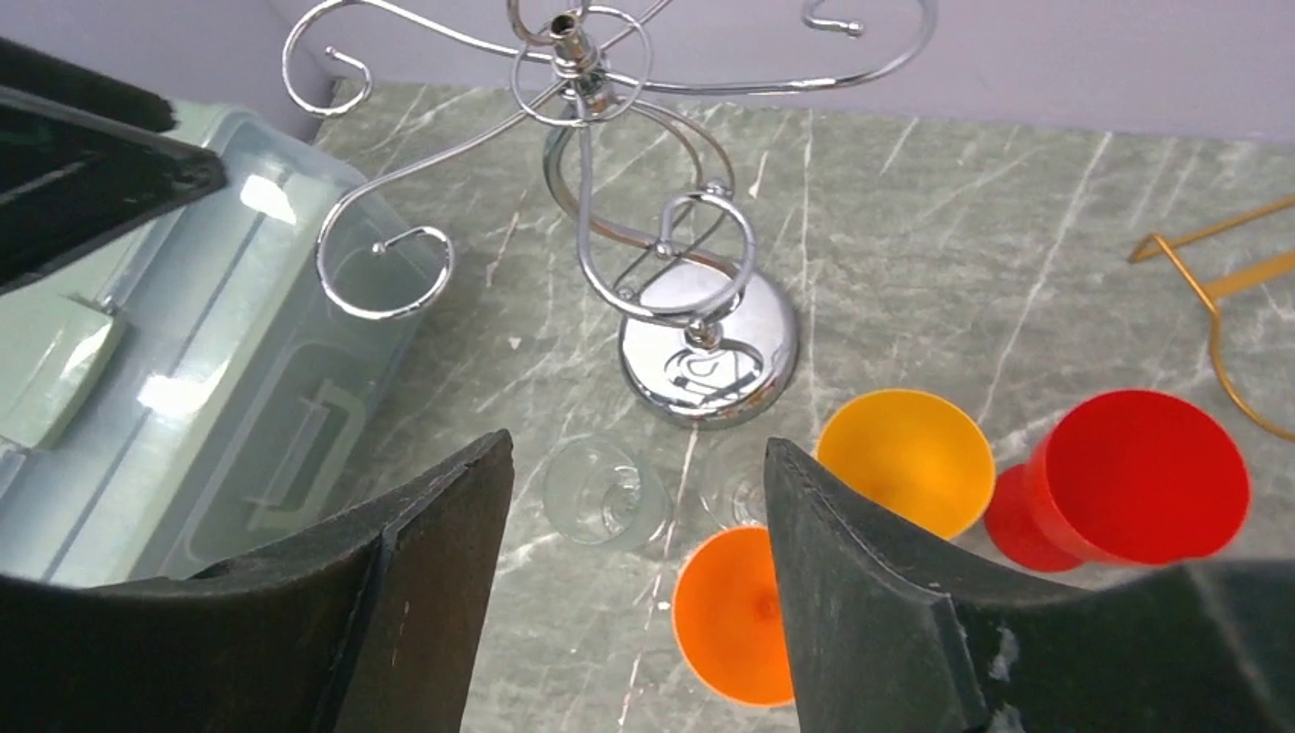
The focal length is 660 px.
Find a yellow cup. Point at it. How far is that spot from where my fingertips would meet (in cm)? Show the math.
Where the fingertips would meet: pixel (633, 447), depth ≈ 14.9 cm
Yellow cup: pixel (906, 451), depth ≈ 37.8 cm
Ahead = object depth - fingertip depth = 37.8 - 14.9 = 22.9 cm
Right of the fingertips ≈ 14.7 cm
Down from the fingertips ≈ 3.1 cm
Distance = √(ahead² + right² + down²) = √(22.9² + 14.7² + 3.1²) = 27.4 cm
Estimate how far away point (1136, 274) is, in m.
0.495
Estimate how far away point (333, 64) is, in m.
0.751
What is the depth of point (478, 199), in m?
0.656
